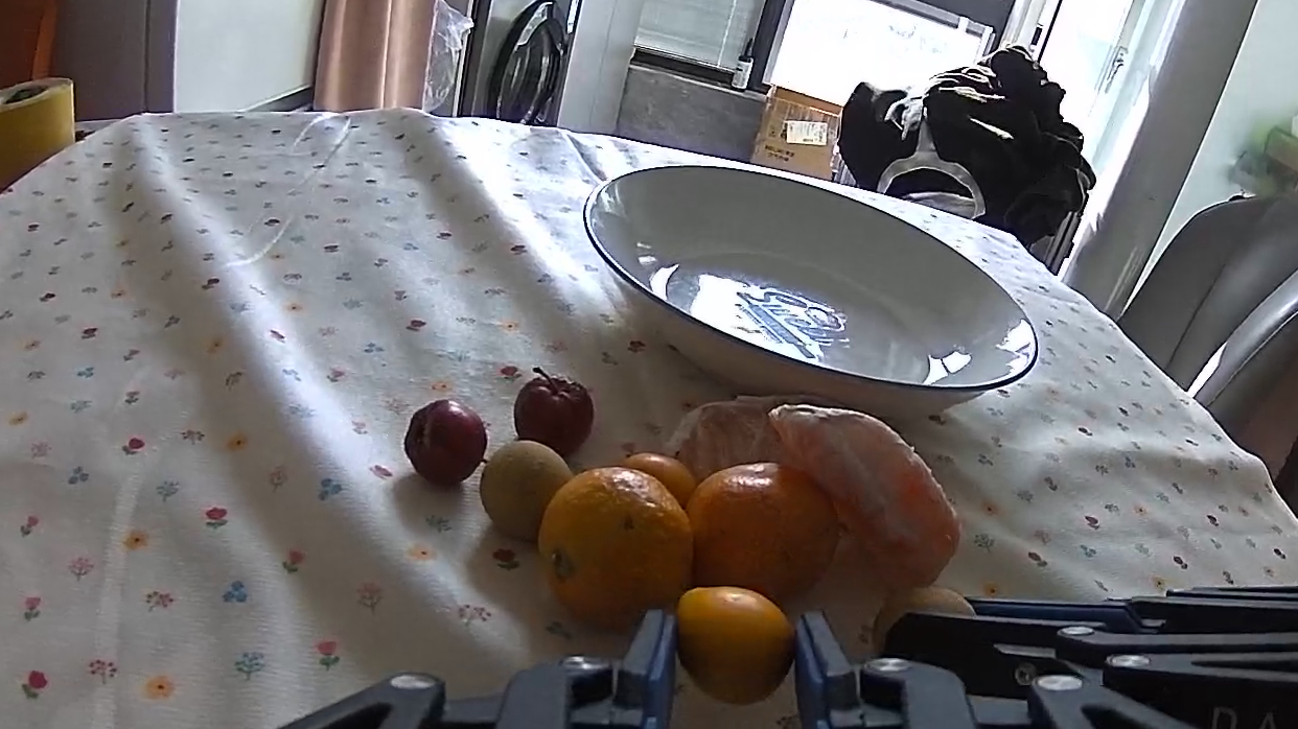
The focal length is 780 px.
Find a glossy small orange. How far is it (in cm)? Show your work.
Position in the image: (734, 642)
Edges: (735, 587), (735, 704)
Span in the image = 704 - 587 = 117 px
Physical span ≈ 2.2 cm
Depth = focal length × physical span / span in the image = 780 × 2.2 / 117 = 14.7 cm
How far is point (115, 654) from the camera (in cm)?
13.7
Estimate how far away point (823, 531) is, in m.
0.200
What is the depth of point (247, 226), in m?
0.305
